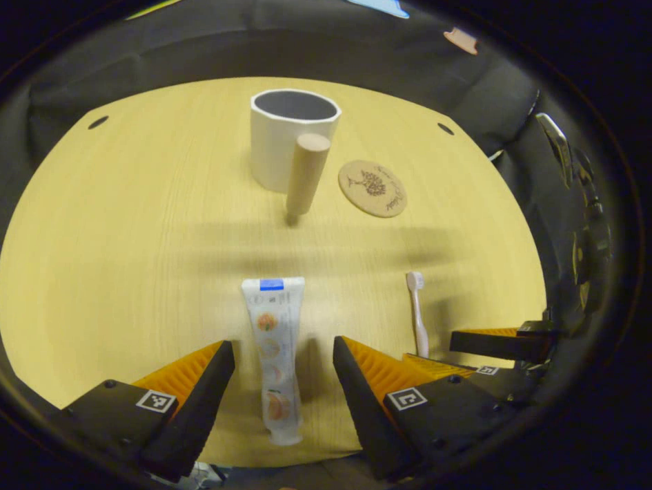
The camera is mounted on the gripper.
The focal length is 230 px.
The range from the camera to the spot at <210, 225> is 17.4 cm.
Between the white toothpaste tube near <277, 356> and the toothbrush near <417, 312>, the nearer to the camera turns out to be the white toothpaste tube.
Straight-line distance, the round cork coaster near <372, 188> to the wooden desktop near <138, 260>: 25.4 cm.
